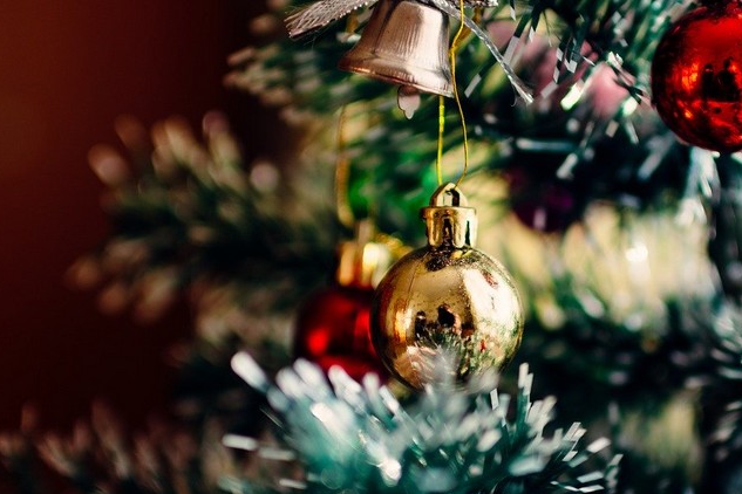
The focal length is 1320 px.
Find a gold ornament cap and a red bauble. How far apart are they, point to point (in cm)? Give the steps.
Gold ornament cap: pixel (362, 259), depth ≈ 30.5 cm
Red bauble: pixel (728, 75), depth ≈ 24.7 cm
Difference across the image ≈ 7.8 cm
Depth difference = 30.5 - 24.7 = 5.8 cm
Distance = √(difference across the image² + depth difference²) = √(7.8² + 5.8²) = 9.7 cm
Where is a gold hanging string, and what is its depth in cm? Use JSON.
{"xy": [342, 175], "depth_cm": 31.6}
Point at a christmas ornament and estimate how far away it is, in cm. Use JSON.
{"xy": [446, 303], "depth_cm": 24.7}
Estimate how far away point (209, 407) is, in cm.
34.9
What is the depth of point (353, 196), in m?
0.321
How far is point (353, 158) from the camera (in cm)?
31.6
